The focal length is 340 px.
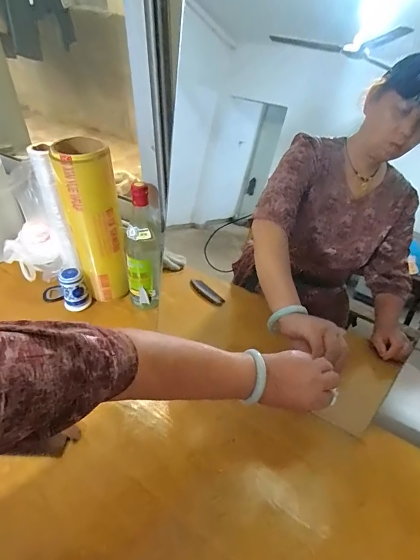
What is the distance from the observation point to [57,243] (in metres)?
0.690

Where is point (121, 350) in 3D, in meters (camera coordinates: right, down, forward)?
(-0.086, 0.069, 0.340)

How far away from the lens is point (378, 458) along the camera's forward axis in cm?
51.2

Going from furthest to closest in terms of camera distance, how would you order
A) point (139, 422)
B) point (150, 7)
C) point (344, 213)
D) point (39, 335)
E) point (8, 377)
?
point (344, 213) > point (139, 422) > point (150, 7) > point (39, 335) > point (8, 377)

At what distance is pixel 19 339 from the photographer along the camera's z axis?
10.99 inches

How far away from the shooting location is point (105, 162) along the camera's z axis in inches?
20.98

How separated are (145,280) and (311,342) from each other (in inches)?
12.60

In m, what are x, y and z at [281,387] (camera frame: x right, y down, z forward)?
(0.095, 0.140, 0.450)

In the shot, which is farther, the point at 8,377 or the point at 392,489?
the point at 392,489

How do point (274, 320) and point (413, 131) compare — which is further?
point (413, 131)

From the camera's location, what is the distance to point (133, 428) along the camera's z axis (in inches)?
21.07

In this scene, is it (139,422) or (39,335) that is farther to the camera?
(139,422)

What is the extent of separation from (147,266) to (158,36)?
0.356 meters

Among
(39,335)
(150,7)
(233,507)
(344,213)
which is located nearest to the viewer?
(39,335)

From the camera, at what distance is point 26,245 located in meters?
0.727

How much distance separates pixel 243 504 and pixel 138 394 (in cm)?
23.1

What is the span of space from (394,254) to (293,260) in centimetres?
29.4

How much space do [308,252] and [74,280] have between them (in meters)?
0.562

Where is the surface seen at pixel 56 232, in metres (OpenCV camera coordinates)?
(-0.299, -0.095, 0.679)

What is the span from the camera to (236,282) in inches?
41.00

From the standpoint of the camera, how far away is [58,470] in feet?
1.623

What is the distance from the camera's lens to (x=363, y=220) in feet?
2.805

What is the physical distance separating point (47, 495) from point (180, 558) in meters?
0.194
